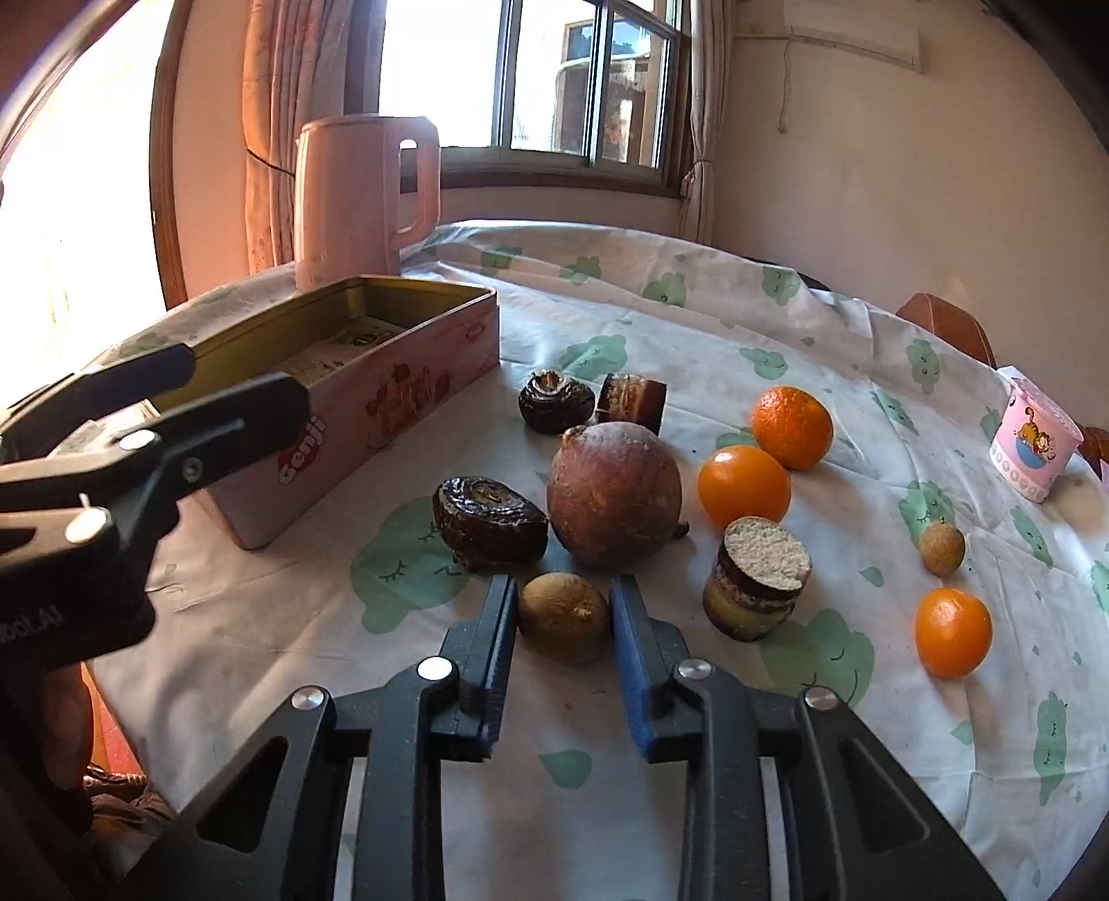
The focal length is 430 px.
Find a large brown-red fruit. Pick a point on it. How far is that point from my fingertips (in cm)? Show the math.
Where the fingertips would meet: pixel (562, 595), depth ~ 12.9 cm
Large brown-red fruit: pixel (612, 497), depth ~ 12.1 cm
Forward = object depth - fingertip depth = 12.1 - 12.9 = -0.8 cm
Right of the fingertips ~ 1.4 cm
Down from the fingertips ~ -3.1 cm
Straight-line distance = sqrt(forward**2 + right**2 + down**2) = sqrt((-0.8)**2 + 1.4**2 + (-3.1)**2) = 3.5 cm
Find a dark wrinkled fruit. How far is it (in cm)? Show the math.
Position in the image: (488, 518)
Edges: (435, 524), (547, 524)
Size in the image = 547 - 435 = 112 px
True size ~ 3.7 cm
Depth = focal length * true size / size in the image = 430 * 3.7 / 112 = 14.2 cm
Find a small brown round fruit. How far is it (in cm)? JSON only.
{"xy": [562, 615], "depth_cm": 10.7}
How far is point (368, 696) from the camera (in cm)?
7.2
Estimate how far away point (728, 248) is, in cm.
212.2
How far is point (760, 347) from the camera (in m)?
0.331
